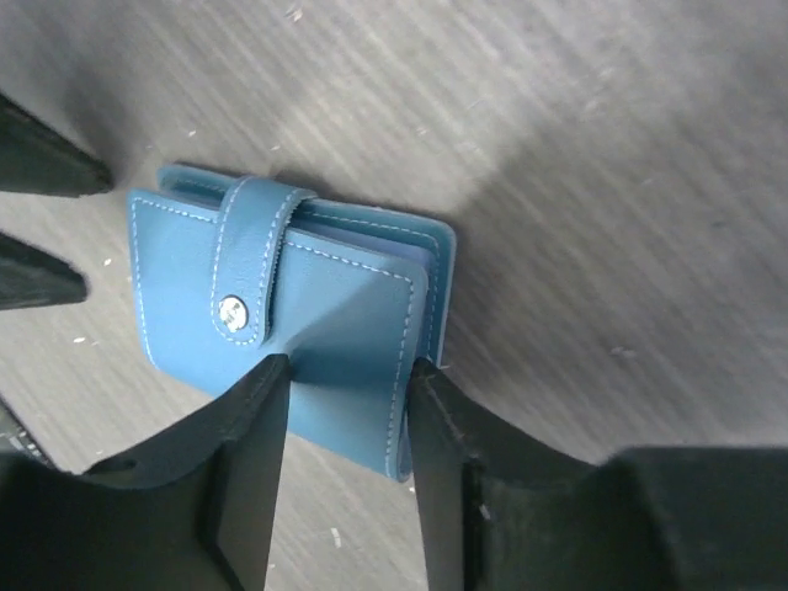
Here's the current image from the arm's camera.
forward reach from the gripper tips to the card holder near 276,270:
17 millimeters
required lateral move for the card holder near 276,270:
Left
